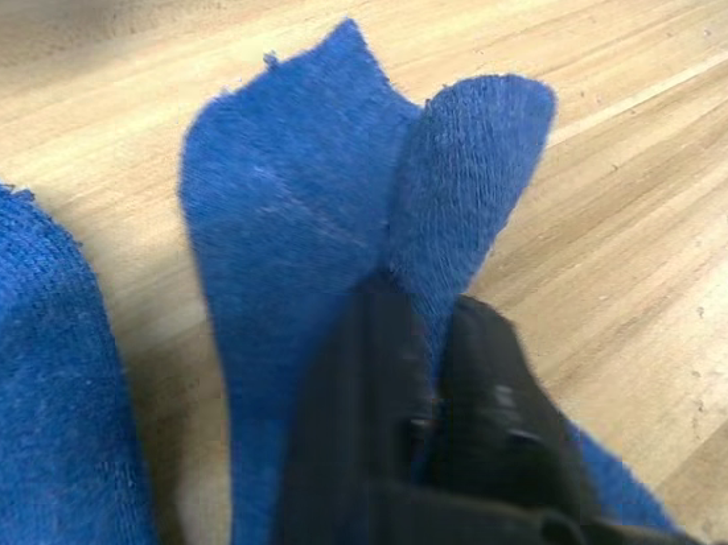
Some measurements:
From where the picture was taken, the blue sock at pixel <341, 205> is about 118 millimeters away.
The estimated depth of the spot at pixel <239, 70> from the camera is 138 millimeters.
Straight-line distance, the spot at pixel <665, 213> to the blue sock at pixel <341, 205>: 89 millimeters.
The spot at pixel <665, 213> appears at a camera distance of 138 millimeters.
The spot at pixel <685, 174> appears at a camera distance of 147 millimeters.
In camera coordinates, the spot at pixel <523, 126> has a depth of 91 millimeters.
